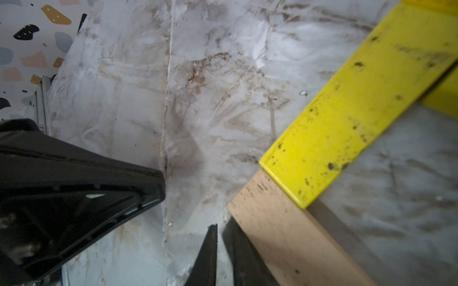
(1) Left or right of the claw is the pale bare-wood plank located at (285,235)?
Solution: For the pale bare-wood plank located at (285,235), it's right.
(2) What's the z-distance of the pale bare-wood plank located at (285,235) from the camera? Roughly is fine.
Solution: The depth is 7 cm.
